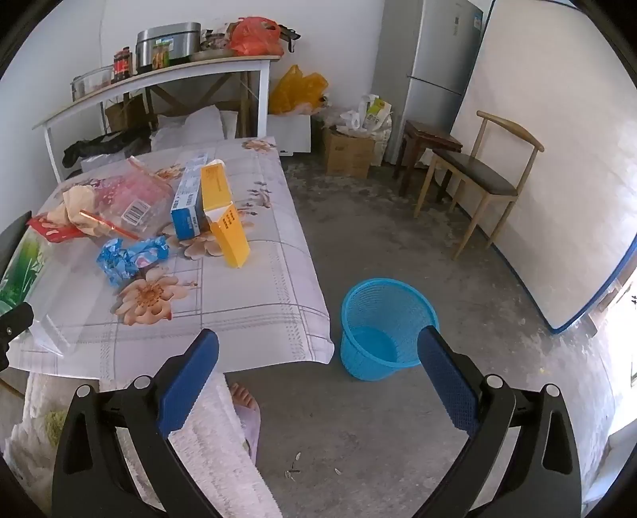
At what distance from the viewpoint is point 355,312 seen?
0.660 metres

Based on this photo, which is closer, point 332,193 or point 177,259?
point 177,259

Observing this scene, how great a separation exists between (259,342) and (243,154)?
43.5cm

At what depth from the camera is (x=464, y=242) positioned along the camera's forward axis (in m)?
0.972

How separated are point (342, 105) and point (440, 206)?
124.4 cm

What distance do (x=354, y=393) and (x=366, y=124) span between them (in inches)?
61.73

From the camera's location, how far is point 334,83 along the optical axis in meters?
1.666

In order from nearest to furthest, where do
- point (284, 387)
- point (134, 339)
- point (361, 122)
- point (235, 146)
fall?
point (134, 339)
point (235, 146)
point (284, 387)
point (361, 122)

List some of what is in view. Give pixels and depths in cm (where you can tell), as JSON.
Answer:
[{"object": "fridge", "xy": [438, 60]}, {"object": "blue mesh bin", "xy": [386, 327]}, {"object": "white shelf table", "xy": [159, 80], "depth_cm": 54.5}]

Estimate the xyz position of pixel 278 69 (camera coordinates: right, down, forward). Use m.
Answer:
(-0.297, -1.547, 1.496)

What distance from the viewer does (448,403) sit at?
2.78 inches

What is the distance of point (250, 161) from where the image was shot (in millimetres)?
461

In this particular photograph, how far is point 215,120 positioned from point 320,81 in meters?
0.859

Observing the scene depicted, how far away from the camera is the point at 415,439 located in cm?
51.1

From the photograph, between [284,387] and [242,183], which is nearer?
[242,183]

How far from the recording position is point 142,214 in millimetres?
259

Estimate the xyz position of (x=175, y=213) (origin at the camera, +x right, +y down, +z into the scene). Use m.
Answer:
(-0.171, -0.061, 0.260)

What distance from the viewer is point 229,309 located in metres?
0.223
